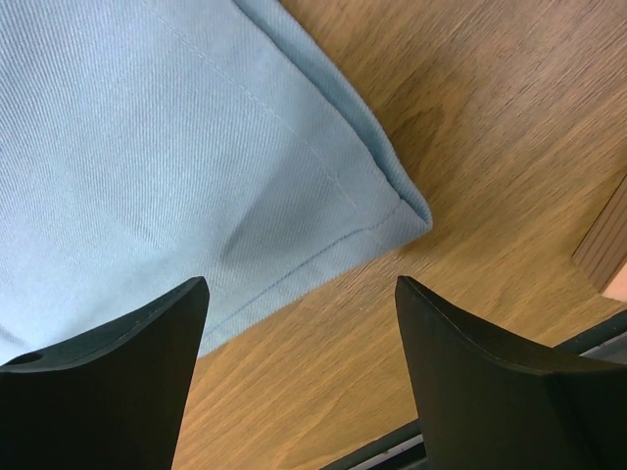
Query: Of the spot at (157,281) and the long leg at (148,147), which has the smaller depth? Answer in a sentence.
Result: Comparing the spot at (157,281) with the long leg at (148,147), the nearer to the camera is the long leg at (148,147).
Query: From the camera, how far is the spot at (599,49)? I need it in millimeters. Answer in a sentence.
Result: Looking through the camera, the spot at (599,49) is about 113 mm away.
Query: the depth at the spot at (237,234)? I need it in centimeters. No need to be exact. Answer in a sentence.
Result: Looking through the camera, the spot at (237,234) is about 17 cm away.
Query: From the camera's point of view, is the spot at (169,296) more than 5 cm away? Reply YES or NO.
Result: YES
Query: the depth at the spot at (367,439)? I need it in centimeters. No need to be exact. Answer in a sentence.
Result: Along the camera's viewing axis, the spot at (367,439) is 23 cm out.
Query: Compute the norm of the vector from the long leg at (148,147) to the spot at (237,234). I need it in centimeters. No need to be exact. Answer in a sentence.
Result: In the real scene, the long leg at (148,147) and the spot at (237,234) are separated by 5 cm, point to point.
